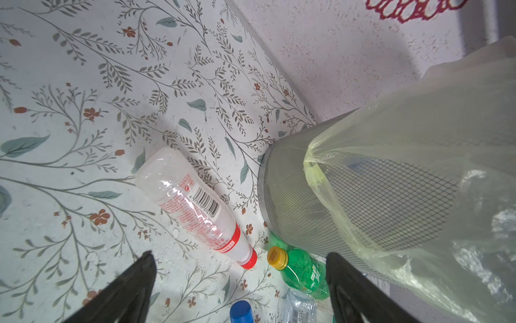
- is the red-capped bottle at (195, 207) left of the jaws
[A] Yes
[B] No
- A
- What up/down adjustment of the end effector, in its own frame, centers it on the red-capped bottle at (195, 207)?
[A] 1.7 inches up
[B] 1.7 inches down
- B
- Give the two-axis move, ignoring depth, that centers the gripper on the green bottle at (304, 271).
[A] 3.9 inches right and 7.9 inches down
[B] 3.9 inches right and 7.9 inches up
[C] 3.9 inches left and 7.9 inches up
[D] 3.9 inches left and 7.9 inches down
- A
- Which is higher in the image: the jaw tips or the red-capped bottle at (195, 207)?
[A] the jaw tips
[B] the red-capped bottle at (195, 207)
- B
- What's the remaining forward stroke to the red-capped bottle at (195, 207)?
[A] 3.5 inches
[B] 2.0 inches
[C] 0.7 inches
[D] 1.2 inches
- A
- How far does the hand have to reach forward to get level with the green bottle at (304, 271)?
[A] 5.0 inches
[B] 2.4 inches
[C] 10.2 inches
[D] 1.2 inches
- A
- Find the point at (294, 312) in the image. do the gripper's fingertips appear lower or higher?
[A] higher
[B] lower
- A
